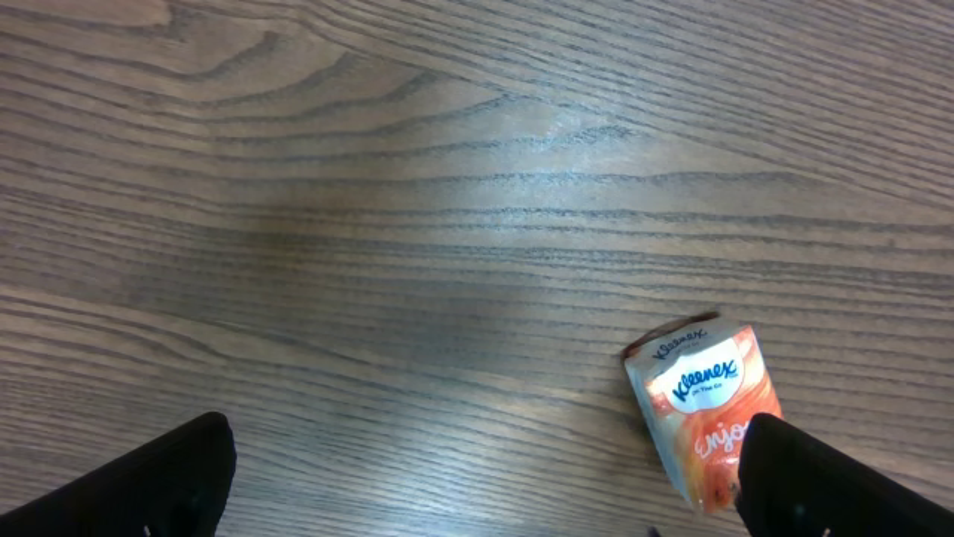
The packet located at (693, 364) within 100 millimetres of the fingers' ends? Reply YES or NO. NO
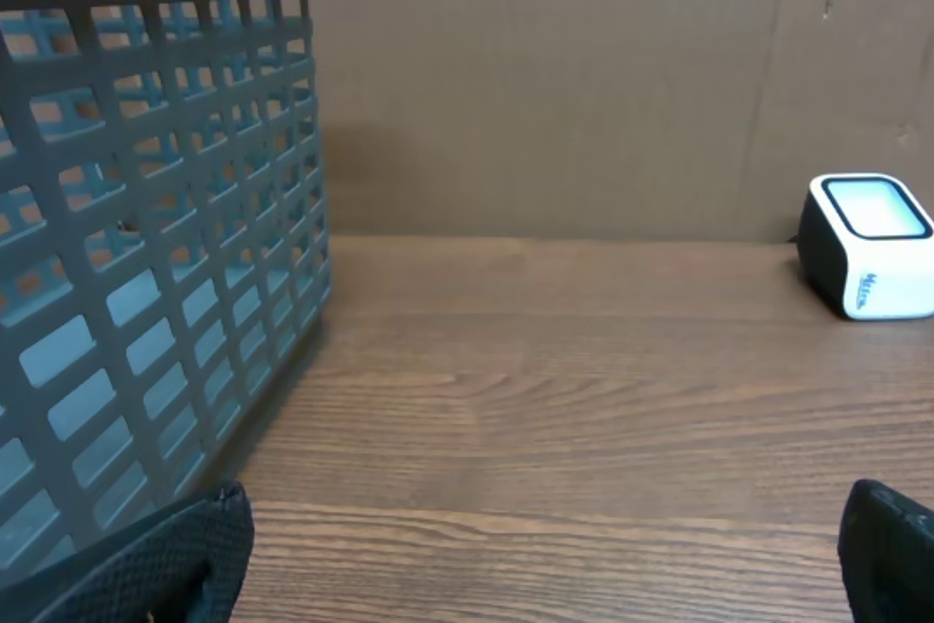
The basket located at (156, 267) within 470 millimetres of the fingers' ends? Reply YES or NO. YES
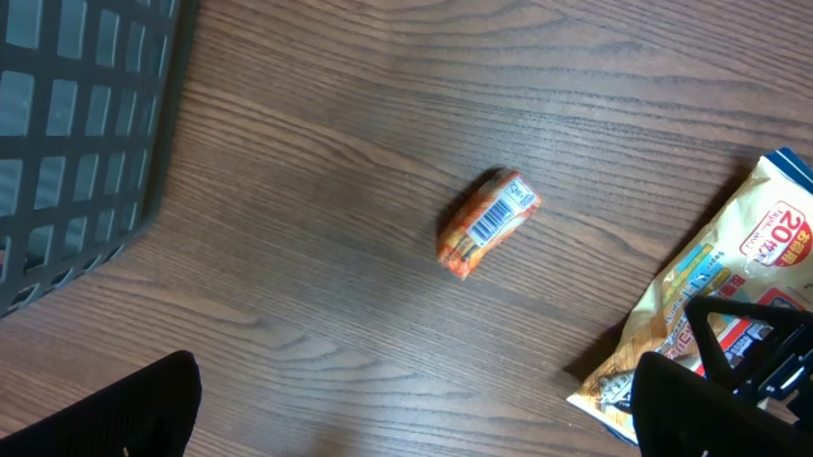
The packet located at (503, 203) within 400 millimetres of the fingers' ends? Reply YES or NO. YES
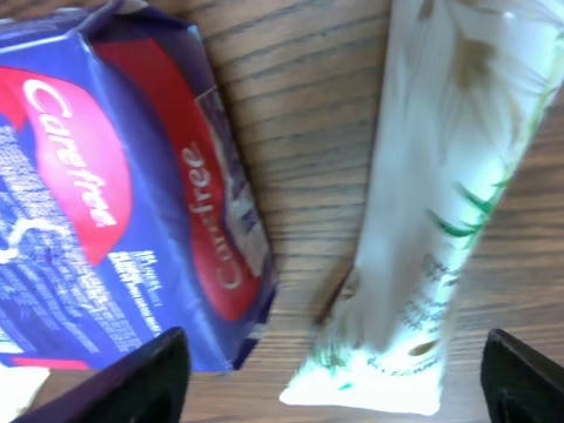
The packet located at (116, 246) within 30 millimetres of the fingers' ends? Reply YES or NO. NO
